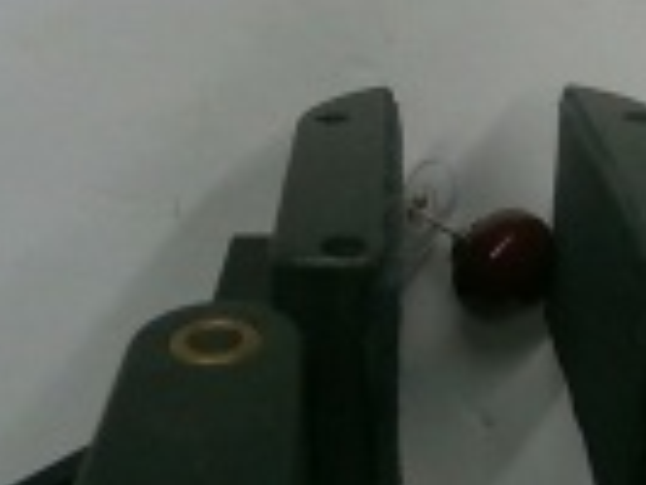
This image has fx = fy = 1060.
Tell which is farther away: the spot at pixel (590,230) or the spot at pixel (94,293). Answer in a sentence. Of the spot at pixel (590,230) and the spot at pixel (94,293), the more distant from the viewpoint is the spot at pixel (94,293).
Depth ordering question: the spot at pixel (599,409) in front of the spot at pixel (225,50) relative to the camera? Yes.
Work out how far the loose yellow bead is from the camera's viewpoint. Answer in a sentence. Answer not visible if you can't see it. not visible
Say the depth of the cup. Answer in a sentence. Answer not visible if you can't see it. not visible
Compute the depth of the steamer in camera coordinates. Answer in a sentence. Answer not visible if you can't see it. not visible
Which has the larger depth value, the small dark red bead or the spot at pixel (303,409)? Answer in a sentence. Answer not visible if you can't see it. Of the small dark red bead and the spot at pixel (303,409), the more remote from the camera is the small dark red bead.
